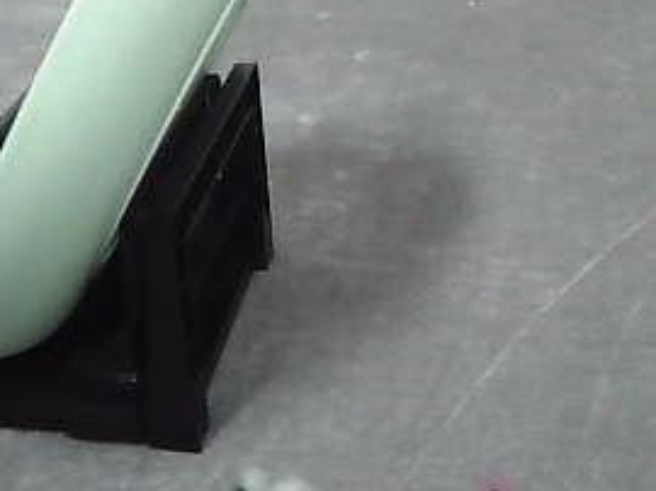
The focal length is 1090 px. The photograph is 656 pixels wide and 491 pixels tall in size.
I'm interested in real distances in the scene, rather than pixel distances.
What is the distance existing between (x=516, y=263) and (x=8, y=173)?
0.736ft

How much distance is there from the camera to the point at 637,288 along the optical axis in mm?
396

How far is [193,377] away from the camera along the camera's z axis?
0.323m

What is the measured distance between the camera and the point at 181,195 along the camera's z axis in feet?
0.992

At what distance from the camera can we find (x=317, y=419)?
1.111ft

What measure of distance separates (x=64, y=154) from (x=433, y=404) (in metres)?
0.152

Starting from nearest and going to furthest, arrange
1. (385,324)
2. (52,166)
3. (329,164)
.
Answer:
(52,166)
(385,324)
(329,164)

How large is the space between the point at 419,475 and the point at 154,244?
0.333 ft

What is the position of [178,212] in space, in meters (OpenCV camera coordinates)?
(-0.041, -0.009, 0.300)

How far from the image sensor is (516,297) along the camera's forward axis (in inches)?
15.51

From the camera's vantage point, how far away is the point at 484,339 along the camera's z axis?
0.372 m

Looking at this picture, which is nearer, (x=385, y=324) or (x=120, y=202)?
(x=120, y=202)

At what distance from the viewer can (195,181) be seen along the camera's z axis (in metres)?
0.318

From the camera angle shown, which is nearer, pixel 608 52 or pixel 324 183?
pixel 324 183

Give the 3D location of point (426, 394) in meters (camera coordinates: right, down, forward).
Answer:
(0.031, 0.048, 0.347)

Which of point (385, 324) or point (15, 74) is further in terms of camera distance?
point (15, 74)

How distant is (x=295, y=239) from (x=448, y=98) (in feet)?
0.501

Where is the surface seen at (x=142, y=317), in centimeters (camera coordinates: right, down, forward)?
(-5.3, 2.0, 30.9)

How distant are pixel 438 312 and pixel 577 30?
291 mm

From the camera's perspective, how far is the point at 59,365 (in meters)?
0.325

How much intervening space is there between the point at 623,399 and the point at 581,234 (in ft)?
0.334

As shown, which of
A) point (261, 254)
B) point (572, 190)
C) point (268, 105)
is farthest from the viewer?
point (268, 105)

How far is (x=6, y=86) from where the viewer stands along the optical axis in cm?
58.9
